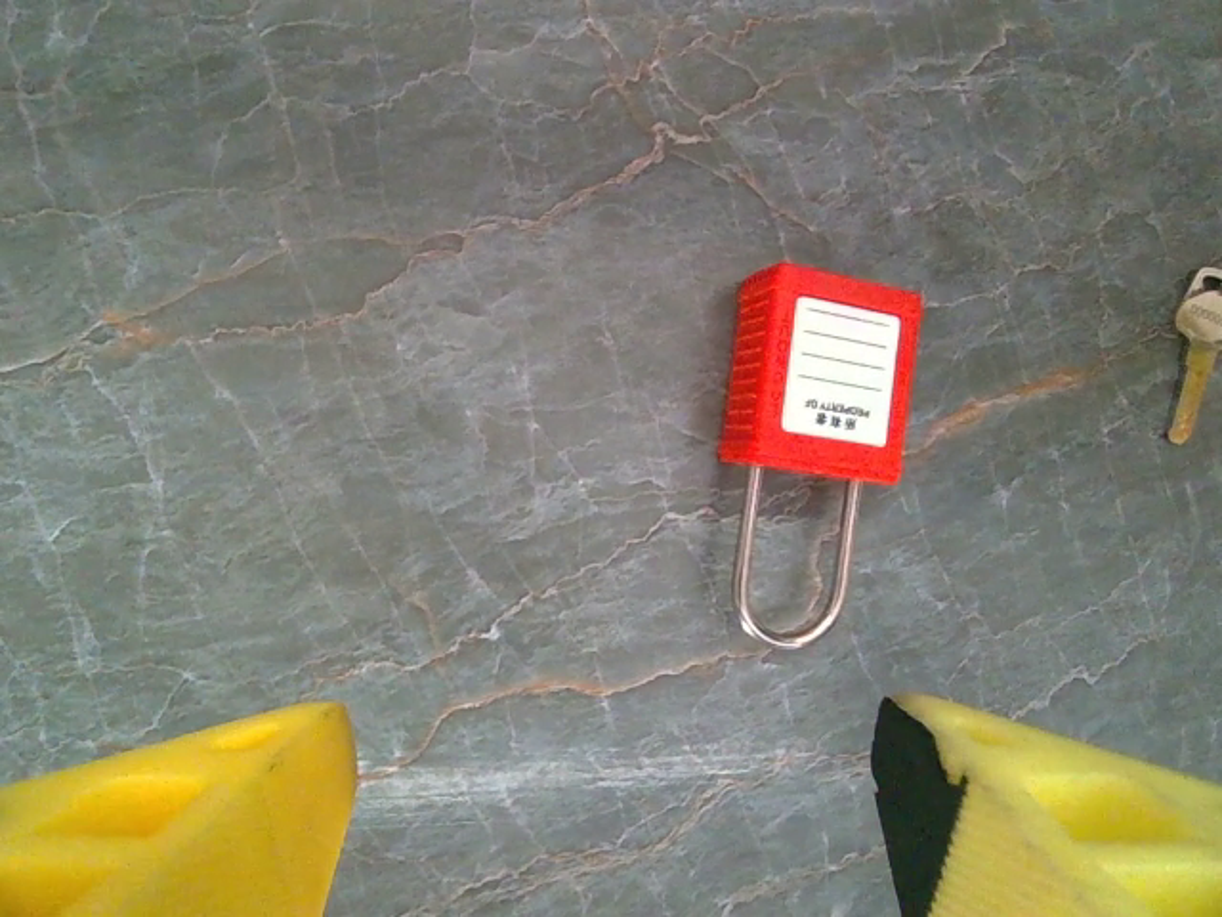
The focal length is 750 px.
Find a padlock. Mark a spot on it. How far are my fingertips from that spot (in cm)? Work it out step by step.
Where the fingertips would meet: at (611, 738), depth ~ 9.4 cm
Padlock: at (818, 373), depth ~ 16.7 cm
Forward = object depth - fingertip depth = 16.7 - 9.4 = 7.3 cm
Right of the fingertips ~ 4.7 cm
Down from the fingertips ~ -5.4 cm
Straight-line distance = sqrt(forward**2 + right**2 + down**2) = sqrt(7.3**2 + 4.7**2 + (-5.4)**2) = 10.2 cm
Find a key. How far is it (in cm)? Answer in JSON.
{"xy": [1198, 360], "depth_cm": 22.1}
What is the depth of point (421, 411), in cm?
16.4
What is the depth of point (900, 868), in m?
0.086
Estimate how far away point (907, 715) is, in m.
0.083
